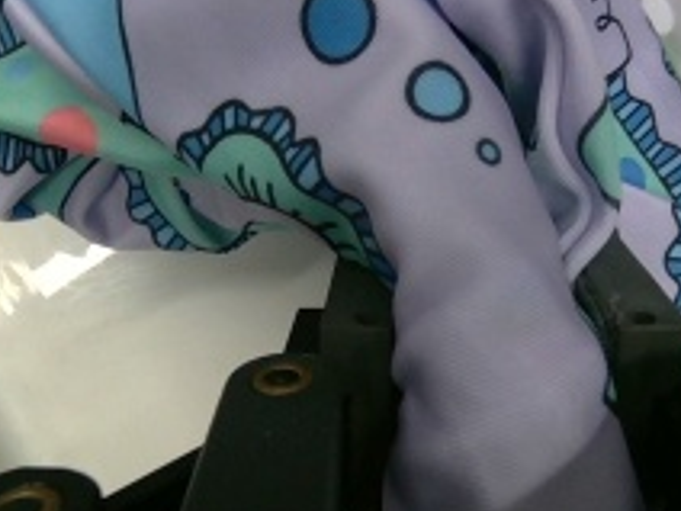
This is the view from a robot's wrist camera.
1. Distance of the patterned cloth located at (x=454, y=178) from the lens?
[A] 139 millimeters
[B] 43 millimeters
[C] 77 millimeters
[C] 77 millimeters
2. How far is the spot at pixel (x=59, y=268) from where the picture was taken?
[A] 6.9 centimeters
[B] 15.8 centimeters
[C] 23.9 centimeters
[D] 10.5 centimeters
[B] 15.8 centimeters
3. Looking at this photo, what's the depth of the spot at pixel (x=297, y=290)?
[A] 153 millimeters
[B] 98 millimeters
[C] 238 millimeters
[A] 153 millimeters
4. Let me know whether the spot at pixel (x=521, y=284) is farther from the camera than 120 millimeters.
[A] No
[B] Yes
[A] No
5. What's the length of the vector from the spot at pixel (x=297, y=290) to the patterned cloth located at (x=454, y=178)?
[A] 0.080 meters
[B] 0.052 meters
[A] 0.080 meters
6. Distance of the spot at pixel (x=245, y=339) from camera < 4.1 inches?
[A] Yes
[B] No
[B] No
